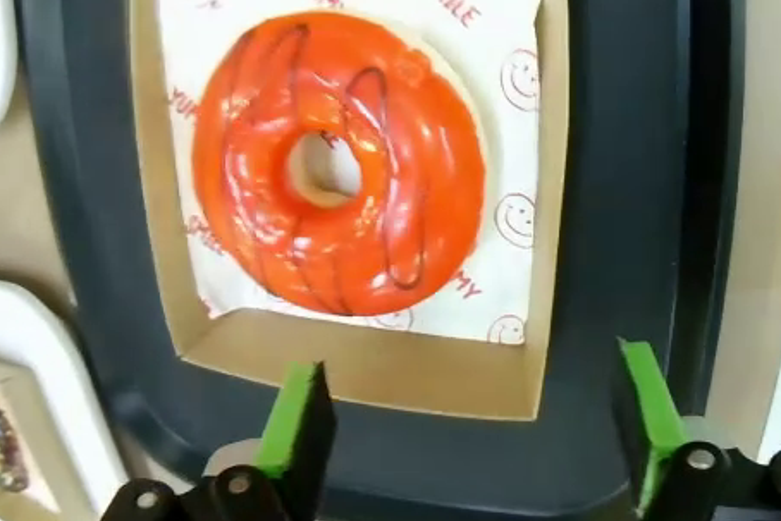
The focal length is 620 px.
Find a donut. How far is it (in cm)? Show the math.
Position in the image: (370, 251)
Edges: (338, 14), (338, 313)
Apparent size = 313 - 14 = 299 px
Physical size ≈ 9.0 cm
Distance from the camera = focal length · physical size / apparent size = 620 · 9.0 / 299 = 18.7 cm
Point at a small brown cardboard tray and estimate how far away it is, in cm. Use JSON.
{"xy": [418, 372], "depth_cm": 20.2}
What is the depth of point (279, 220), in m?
0.183
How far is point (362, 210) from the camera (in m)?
0.176
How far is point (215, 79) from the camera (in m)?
0.177
